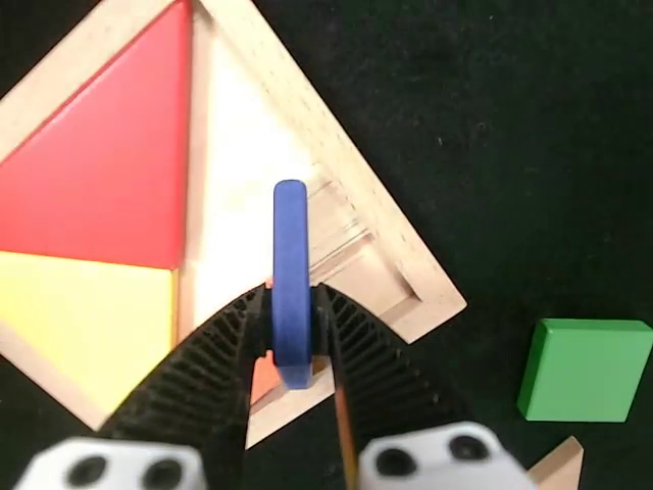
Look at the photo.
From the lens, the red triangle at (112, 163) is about 12.3 centimetres away.
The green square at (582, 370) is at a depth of 15.0 centimetres.
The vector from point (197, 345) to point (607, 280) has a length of 12.8 centimetres.
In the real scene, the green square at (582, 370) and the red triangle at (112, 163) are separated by 15.5 centimetres, point to point.
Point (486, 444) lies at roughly 7.6 centimetres from the camera.
